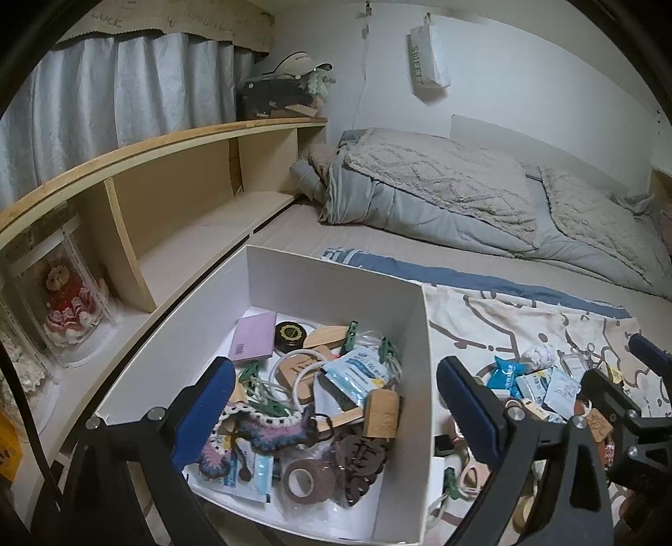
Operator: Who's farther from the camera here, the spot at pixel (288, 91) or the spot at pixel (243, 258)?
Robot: the spot at pixel (288, 91)
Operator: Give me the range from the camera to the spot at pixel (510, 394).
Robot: 296 millimeters
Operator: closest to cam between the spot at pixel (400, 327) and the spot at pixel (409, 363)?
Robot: the spot at pixel (409, 363)
